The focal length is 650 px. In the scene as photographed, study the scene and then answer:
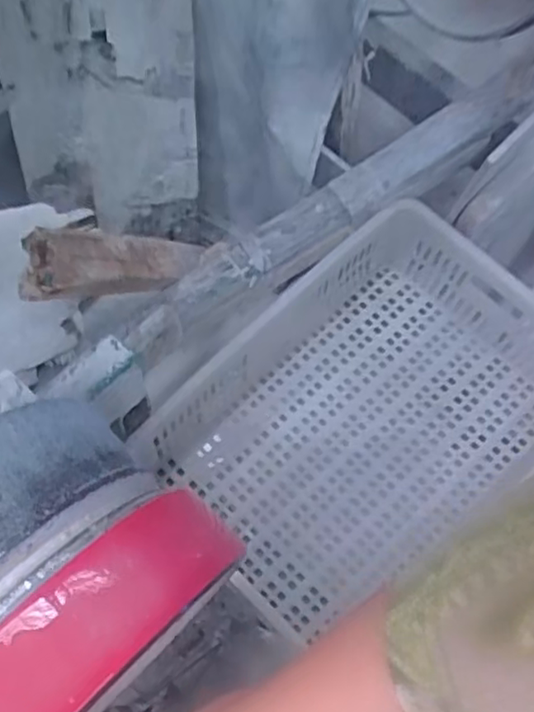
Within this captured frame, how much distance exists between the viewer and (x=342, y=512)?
963 millimetres

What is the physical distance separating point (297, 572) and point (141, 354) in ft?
1.300

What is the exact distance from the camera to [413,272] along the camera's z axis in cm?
116.1

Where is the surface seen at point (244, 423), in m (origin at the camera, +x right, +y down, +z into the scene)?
(-0.036, 0.111, 1.015)

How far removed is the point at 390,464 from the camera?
3.286ft

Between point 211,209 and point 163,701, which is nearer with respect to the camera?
point 163,701

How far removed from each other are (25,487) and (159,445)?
0.558 m

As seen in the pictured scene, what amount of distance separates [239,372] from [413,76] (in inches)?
30.85

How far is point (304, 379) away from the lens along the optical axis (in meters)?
1.057

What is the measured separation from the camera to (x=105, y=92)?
42.38 inches

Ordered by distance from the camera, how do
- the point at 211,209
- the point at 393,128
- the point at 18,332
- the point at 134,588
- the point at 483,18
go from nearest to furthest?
the point at 134,588, the point at 18,332, the point at 483,18, the point at 211,209, the point at 393,128

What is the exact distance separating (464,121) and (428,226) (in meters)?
0.147

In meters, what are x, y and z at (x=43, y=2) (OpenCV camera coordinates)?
(-0.307, -0.466, 0.961)

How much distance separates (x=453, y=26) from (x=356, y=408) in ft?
1.720

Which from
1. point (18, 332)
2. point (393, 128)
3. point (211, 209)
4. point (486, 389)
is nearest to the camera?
point (18, 332)

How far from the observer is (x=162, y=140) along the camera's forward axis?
115.1 cm

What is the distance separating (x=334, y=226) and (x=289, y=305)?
0.131 metres

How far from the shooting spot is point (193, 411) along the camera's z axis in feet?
3.206

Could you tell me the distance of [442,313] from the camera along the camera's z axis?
3.688ft

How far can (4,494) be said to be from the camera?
0.389m

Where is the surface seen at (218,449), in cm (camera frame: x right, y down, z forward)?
(-7.6, 14.7, 98.5)

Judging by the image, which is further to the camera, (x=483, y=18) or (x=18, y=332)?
(x=483, y=18)
